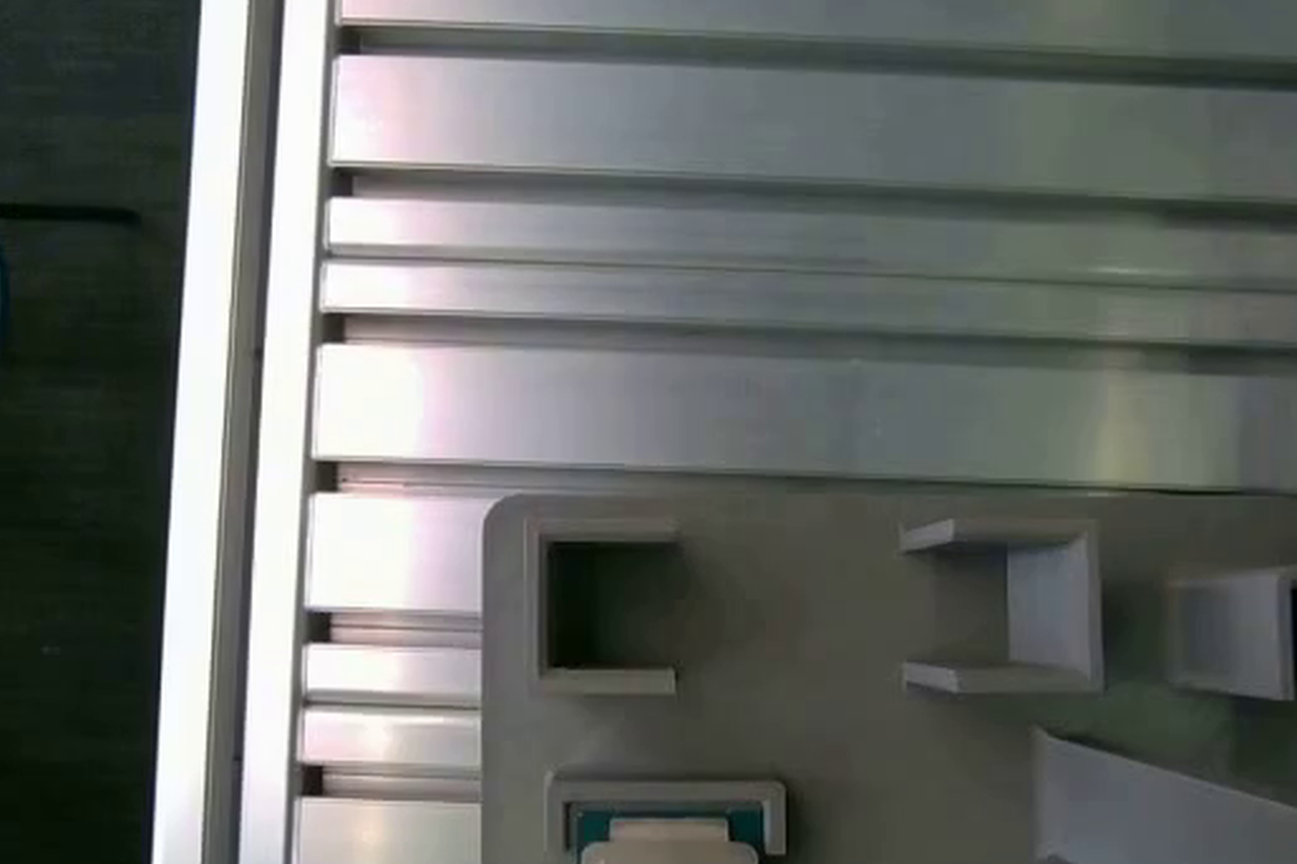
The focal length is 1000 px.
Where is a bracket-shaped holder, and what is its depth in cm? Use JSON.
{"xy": [1260, 633], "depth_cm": 22.3}
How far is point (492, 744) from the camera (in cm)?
25.2
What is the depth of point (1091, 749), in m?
0.230
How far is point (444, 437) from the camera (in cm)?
26.3
